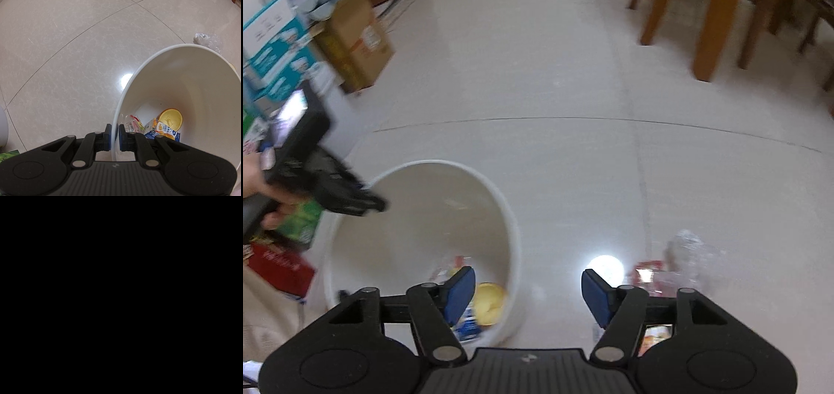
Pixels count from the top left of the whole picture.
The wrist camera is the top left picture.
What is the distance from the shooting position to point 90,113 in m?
0.39

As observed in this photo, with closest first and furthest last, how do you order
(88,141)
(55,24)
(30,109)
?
(88,141), (30,109), (55,24)

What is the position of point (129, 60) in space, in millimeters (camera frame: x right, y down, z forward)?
(31, -129, 413)

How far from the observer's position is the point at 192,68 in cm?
17.6

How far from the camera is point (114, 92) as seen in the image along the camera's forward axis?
1.305 feet

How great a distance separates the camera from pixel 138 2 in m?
0.46

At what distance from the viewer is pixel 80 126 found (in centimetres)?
38.1

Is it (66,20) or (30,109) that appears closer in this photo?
(30,109)

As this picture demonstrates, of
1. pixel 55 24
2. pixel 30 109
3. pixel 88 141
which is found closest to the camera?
pixel 88 141

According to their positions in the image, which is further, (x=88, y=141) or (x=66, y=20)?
(x=66, y=20)

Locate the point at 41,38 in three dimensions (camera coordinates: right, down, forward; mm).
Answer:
(-343, -260, 420)

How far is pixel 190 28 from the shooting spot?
444mm

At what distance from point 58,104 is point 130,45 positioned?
0.32 metres

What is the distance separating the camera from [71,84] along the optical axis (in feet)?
1.30

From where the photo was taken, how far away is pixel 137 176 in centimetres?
5.2

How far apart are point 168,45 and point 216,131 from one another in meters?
0.35

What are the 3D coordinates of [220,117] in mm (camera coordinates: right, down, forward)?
(205, 39, 192)

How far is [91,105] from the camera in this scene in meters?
0.39

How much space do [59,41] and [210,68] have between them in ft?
1.64

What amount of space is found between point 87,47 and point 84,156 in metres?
0.42

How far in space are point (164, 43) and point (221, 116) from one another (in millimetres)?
341

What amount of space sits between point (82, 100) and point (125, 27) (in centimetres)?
31.7
